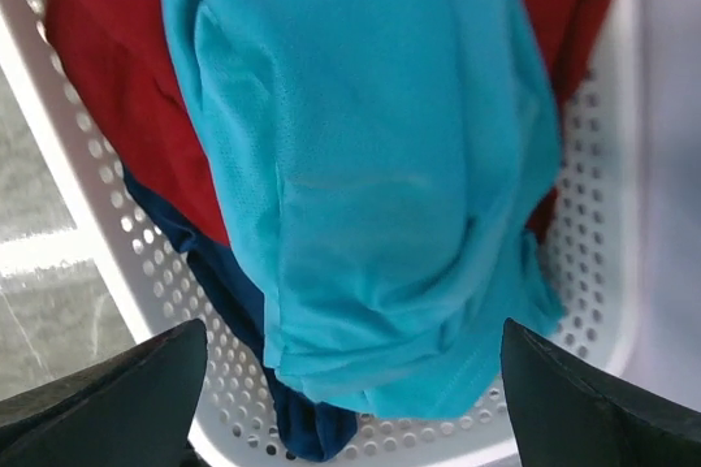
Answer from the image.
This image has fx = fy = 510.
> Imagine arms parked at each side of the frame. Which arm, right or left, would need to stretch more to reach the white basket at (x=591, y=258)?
left
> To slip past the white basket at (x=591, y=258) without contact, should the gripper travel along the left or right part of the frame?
left
